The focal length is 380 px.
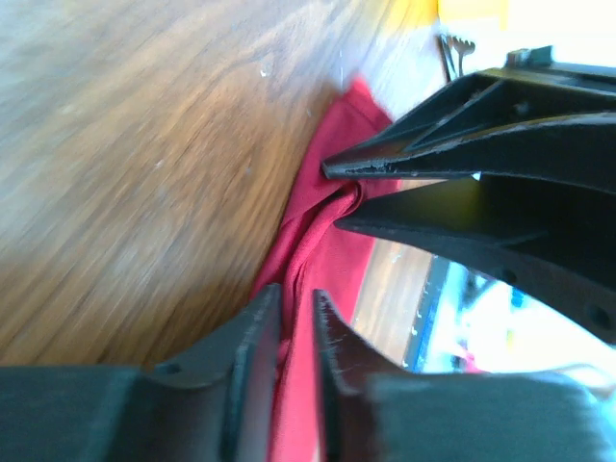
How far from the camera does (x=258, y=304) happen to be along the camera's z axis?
12.2 cm

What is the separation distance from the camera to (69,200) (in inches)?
3.19

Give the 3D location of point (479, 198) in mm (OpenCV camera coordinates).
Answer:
(74, -16, 166)

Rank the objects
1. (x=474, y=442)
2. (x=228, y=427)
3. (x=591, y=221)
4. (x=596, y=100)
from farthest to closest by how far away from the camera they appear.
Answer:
(x=591, y=221)
(x=596, y=100)
(x=228, y=427)
(x=474, y=442)

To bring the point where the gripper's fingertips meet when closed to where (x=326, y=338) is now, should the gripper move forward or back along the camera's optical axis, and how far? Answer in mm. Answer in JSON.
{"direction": "back", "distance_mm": 55}

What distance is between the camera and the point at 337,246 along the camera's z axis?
0.647 ft

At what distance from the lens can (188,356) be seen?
0.265 ft

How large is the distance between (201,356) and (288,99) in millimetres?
106

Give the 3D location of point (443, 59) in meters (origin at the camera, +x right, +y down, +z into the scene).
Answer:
(0.133, -0.180, 0.384)

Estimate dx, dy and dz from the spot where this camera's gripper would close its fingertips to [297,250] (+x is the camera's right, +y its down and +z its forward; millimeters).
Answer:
(1, -17, 14)

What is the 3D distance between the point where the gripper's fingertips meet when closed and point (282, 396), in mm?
45

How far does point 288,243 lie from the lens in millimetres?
159

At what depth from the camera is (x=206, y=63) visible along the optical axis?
0.11 metres

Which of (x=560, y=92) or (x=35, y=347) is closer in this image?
(x=35, y=347)

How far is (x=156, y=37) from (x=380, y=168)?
0.09 m

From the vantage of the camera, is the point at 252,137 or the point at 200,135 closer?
the point at 200,135

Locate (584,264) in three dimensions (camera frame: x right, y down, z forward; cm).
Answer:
(9.0, 1.0, 12.3)

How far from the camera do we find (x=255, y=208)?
140 millimetres

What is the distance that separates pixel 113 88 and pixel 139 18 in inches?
0.73

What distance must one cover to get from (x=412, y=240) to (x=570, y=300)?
0.06m

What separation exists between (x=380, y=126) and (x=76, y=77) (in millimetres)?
172

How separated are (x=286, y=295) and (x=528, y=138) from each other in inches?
4.16

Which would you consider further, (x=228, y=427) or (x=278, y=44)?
(x=278, y=44)

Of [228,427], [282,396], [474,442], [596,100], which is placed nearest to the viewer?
[474,442]

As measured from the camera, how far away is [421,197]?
0.18 meters

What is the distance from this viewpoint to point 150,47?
0.09 metres

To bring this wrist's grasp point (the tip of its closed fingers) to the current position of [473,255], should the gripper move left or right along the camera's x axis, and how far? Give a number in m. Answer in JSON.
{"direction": "right", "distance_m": 0.071}
